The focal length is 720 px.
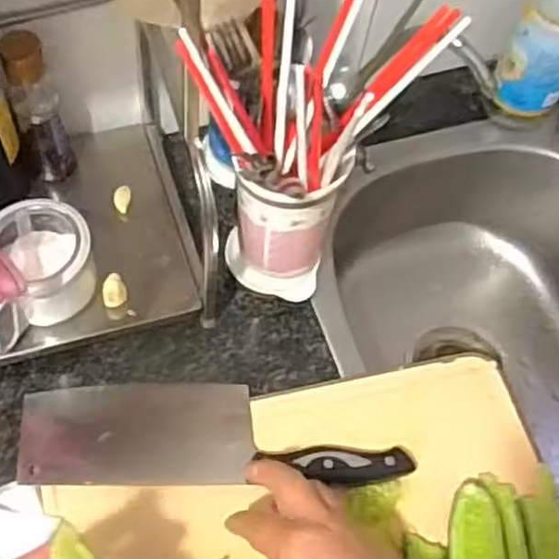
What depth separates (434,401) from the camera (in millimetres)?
626

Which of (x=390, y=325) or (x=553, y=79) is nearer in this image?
(x=553, y=79)

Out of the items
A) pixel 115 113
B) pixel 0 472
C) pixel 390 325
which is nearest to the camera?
pixel 0 472

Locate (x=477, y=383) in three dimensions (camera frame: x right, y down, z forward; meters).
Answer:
(0.163, 0.090, 0.636)

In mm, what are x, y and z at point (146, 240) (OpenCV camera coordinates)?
(-139, -39, 743)

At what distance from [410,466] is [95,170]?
0.41 metres

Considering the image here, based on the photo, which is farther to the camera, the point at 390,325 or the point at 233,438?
the point at 390,325

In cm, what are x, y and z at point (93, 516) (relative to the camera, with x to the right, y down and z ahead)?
(-14.6, 18.8, 53.9)

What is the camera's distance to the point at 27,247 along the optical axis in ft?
1.91

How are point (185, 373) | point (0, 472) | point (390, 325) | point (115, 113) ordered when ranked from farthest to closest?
point (390, 325) → point (115, 113) → point (185, 373) → point (0, 472)

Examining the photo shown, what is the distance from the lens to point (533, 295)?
0.86 meters

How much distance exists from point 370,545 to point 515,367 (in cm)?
34.6

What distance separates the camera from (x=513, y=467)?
600mm

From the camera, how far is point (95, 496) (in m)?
0.54

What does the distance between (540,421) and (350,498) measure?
323 mm

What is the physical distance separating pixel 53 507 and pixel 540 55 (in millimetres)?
585

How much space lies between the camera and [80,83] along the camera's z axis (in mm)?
687

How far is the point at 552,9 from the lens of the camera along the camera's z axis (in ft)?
2.34

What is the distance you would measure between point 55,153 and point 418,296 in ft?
1.46

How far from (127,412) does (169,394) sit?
0.04 meters

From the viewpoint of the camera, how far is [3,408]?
58.1 centimetres

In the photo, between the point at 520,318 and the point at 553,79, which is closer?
the point at 553,79

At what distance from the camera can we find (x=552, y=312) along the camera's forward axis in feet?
2.79
